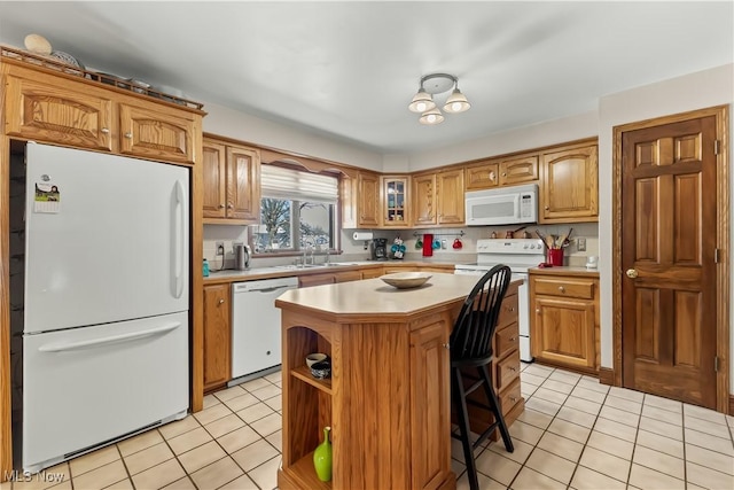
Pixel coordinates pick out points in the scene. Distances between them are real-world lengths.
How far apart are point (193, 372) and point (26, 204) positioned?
1367 mm

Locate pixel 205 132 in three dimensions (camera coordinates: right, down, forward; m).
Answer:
(-1.39, -0.97, 2.92)

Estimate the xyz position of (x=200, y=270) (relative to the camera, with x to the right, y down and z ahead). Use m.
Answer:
(-1.19, 0.18, 2.41)

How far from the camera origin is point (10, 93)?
1.71 meters

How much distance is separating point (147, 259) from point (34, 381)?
784 millimetres

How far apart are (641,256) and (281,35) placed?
3.03 meters

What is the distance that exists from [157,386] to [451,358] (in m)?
1.84

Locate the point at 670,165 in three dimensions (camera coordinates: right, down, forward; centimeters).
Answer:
(226, -59, 252)

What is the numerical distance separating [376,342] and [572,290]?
2.43 m

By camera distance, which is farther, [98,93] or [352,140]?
[352,140]

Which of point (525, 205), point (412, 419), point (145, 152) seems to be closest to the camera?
point (412, 419)

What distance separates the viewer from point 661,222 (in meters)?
2.55

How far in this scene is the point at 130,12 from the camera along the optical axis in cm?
175

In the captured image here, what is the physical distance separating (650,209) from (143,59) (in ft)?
12.4

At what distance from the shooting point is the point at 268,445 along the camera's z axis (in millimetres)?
2008

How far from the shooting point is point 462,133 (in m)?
3.88

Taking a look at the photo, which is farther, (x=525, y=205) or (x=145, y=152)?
(x=525, y=205)

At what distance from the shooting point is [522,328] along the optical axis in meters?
3.31

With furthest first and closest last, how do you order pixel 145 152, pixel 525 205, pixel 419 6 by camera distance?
1. pixel 525 205
2. pixel 145 152
3. pixel 419 6

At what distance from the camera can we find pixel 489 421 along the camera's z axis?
79.7 inches

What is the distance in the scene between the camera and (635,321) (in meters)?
2.68

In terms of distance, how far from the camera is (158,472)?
5.84ft

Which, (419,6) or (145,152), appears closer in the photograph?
(419,6)
